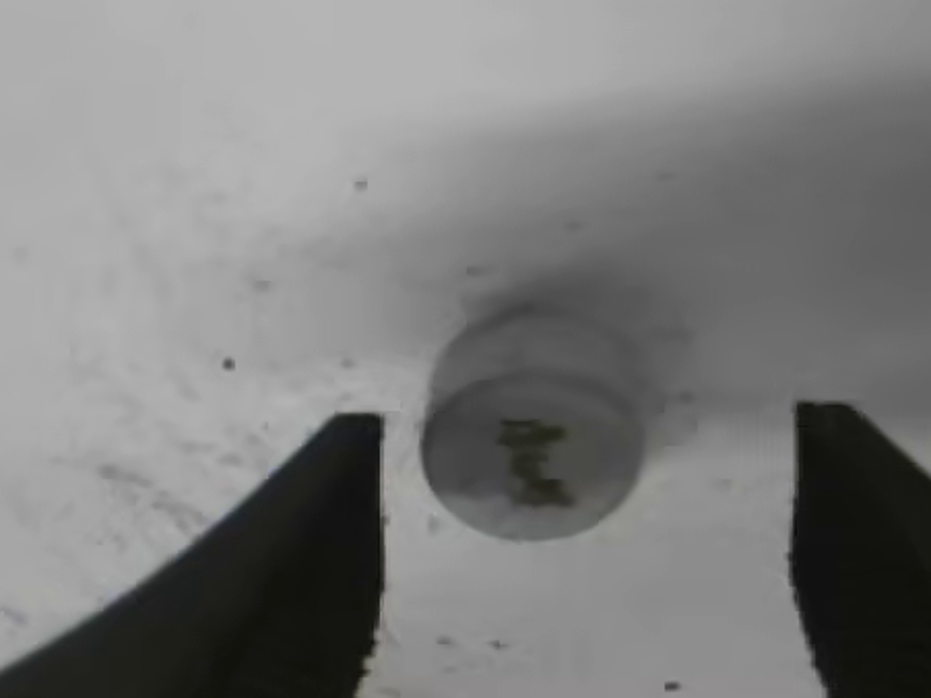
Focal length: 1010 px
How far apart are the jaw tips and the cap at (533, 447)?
1 centimeter

